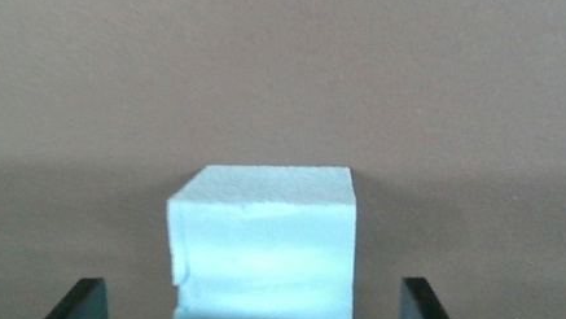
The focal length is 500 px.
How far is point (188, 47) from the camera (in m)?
0.207
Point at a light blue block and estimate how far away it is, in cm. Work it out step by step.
Location: (263, 236)
Endpoints: (174, 278), (351, 281)
Apparent size = sqrt((351 - 174)**2 + (281 - 278)**2) = 177 px
Real size ~ 5.5 cm
Depth = focal length * real size / apparent size = 500 * 5.5 / 177 = 15.5 cm
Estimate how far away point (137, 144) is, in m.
0.213
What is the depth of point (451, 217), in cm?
20.8
